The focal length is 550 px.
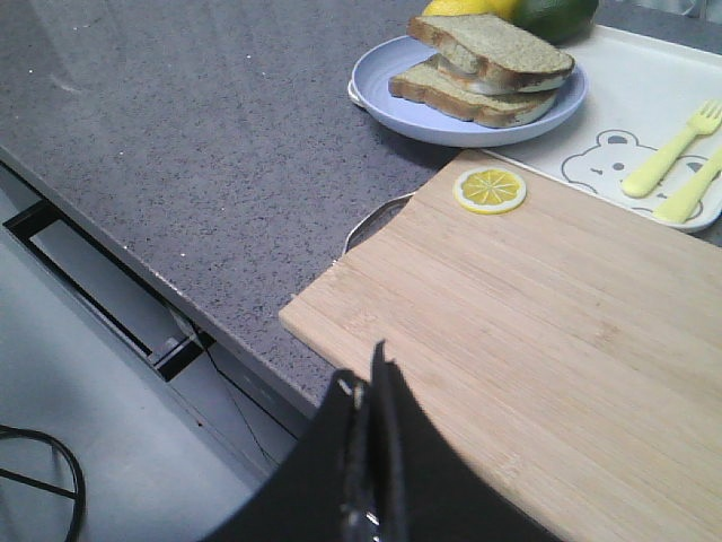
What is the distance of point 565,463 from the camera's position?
1.001 ft

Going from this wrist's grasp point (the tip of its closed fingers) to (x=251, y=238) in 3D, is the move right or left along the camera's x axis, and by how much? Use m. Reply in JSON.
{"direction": "left", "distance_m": 0.094}

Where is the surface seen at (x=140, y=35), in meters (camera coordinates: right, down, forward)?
(-0.300, -0.307, 0.775)

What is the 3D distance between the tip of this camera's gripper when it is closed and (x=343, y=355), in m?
0.254

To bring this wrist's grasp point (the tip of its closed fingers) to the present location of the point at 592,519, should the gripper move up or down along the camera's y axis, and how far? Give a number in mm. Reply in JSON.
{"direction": "down", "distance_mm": 101}

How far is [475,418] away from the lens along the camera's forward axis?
32.9 centimetres

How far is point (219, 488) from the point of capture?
1213 mm

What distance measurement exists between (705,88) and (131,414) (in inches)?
51.94

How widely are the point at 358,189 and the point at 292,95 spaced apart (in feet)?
0.613

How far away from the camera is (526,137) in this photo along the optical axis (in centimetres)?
48.2

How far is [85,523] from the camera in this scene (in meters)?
1.191

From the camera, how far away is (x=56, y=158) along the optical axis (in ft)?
1.939

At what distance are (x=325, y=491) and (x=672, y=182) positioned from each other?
1.582ft

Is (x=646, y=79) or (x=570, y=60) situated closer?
(x=570, y=60)

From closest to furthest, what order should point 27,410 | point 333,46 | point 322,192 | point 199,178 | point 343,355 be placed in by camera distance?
point 343,355 < point 322,192 < point 199,178 < point 333,46 < point 27,410

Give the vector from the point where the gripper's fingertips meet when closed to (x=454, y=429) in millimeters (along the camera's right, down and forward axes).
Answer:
(53, 68, 209)

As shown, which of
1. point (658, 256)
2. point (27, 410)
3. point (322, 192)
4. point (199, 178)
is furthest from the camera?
point (27, 410)

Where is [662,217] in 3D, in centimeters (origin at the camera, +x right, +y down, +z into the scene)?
(23.4, -3.1, 43.0)

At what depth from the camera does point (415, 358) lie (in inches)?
14.17

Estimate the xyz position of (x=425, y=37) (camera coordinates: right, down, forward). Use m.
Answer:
(0.066, -0.213, 0.540)

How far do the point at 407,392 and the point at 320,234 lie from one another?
379mm

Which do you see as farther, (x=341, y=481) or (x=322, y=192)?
(x=322, y=192)

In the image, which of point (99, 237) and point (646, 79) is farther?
point (646, 79)

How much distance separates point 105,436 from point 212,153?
1.023 meters

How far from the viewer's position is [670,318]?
1.182 feet

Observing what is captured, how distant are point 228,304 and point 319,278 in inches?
2.98

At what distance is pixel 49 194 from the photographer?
0.571 metres
